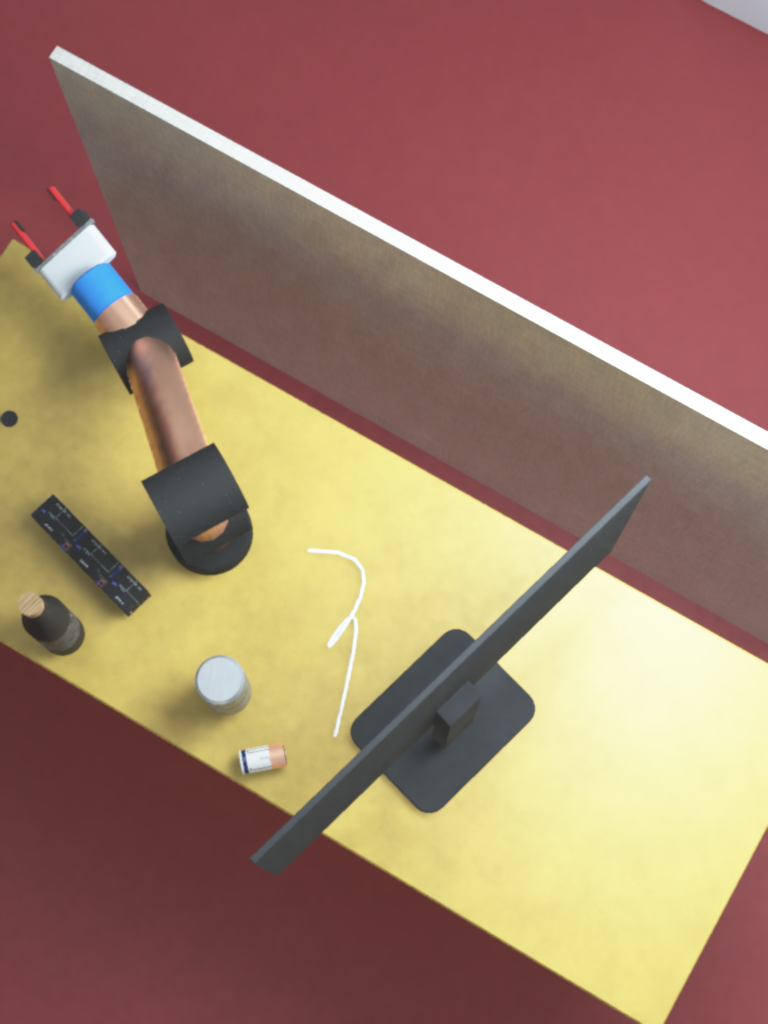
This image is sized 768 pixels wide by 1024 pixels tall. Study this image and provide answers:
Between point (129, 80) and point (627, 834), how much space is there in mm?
1828

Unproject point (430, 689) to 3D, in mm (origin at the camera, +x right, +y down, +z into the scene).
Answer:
(51, 194, 1888)

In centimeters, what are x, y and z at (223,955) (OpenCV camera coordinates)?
(-27.6, 76.2, 296.6)

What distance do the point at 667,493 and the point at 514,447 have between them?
31.7cm

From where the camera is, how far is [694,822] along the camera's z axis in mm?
2351

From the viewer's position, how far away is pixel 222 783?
3.036m

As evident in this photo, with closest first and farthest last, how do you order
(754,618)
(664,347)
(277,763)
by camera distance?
(277,763), (754,618), (664,347)

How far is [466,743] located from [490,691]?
3.12 inches

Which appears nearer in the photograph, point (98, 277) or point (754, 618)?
point (98, 277)

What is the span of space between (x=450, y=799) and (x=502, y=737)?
0.111 metres

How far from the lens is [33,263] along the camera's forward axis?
2405 mm

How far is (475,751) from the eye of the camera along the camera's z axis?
236.6cm

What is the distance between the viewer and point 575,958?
2.310 meters

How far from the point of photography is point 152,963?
9.723 feet

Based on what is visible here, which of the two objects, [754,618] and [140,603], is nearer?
[140,603]

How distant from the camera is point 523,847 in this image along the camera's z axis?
2.345m

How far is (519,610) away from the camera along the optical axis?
1.939m
